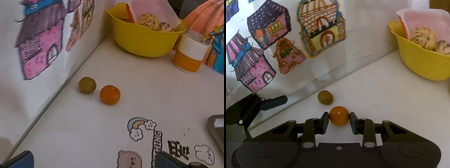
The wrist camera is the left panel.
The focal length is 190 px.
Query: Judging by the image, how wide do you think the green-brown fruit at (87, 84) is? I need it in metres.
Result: 0.030
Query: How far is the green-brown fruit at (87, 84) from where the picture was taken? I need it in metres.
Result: 0.307
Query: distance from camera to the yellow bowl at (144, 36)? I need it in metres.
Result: 0.403
